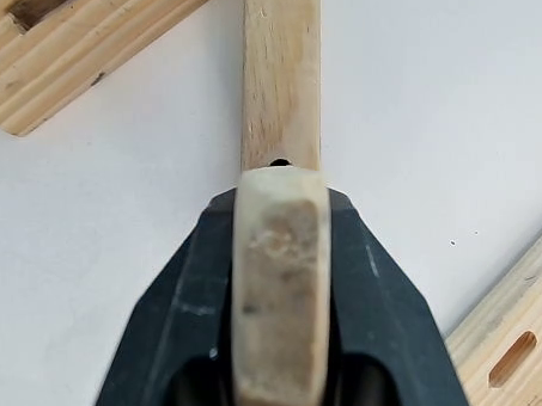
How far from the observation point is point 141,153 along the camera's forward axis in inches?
5.55

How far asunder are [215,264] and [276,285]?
14mm

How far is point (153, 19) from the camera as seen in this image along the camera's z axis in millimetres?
132

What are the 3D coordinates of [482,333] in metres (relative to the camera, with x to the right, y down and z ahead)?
(0.094, 0.058, 0.164)

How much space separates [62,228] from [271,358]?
115mm

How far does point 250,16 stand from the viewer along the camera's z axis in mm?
131

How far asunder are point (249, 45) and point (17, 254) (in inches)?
4.61

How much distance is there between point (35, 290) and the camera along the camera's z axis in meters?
0.141

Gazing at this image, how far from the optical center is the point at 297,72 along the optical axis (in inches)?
5.20

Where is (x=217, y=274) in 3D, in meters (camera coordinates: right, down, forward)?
(-0.010, 0.013, 0.066)

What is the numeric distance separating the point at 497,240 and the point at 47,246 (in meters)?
0.197

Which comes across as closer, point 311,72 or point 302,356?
point 302,356

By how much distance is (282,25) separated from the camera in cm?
13.3

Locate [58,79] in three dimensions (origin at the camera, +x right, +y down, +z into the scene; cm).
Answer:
(-7.4, -4.3, 12.4)

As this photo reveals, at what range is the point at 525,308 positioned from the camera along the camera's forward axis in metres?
0.164

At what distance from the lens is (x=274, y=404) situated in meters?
0.059

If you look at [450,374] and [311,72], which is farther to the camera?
[311,72]

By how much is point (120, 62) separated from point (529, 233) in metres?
0.201

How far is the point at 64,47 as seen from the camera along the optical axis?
0.390ft
